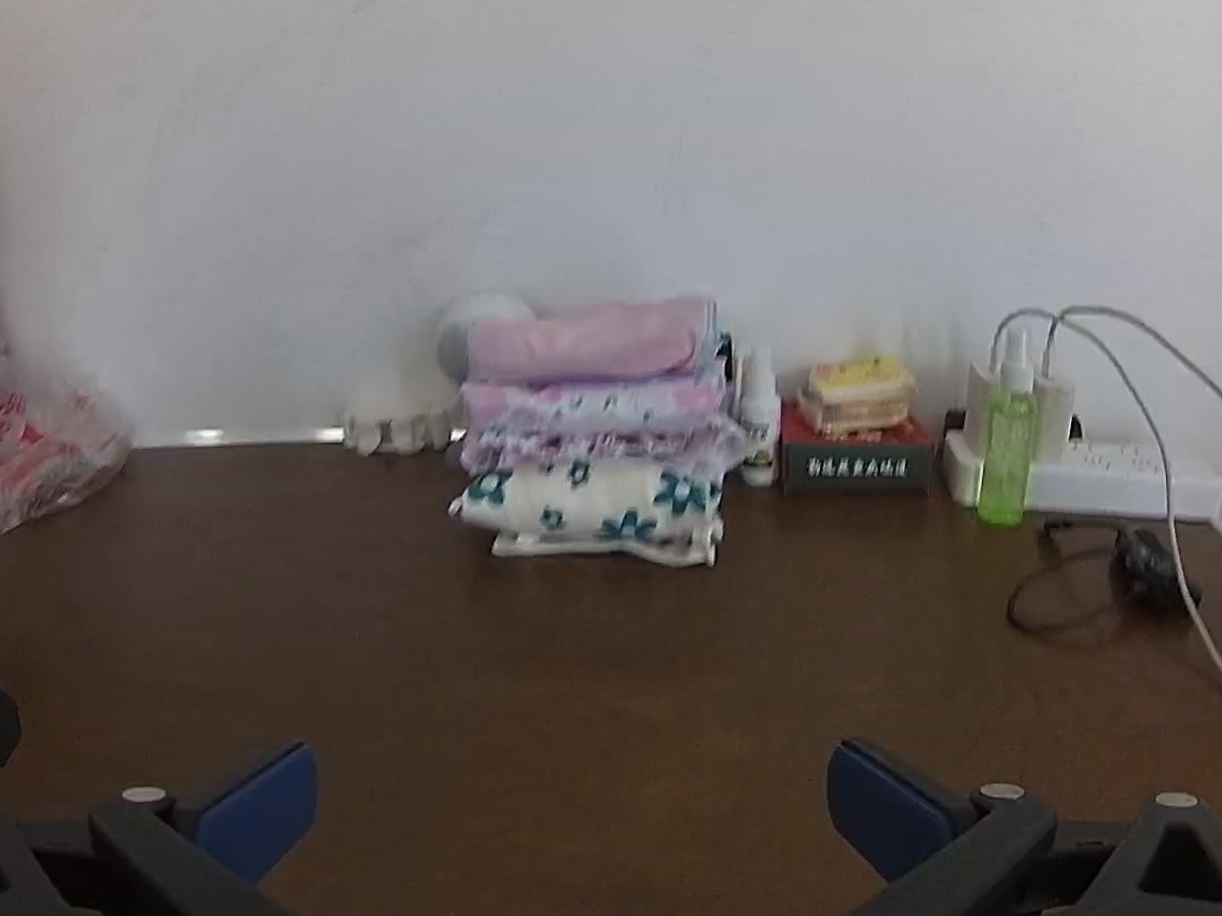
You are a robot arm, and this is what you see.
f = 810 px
The power strip doesn't move. Which way, right or left, does the garment at pixel column 619, row 338 need to travel in the image to reach it?
a: left b: right
b
The power strip remains still. In the picture, must the garment at pixel column 619, row 338 travel down or up to get to it?
a: down b: up
a
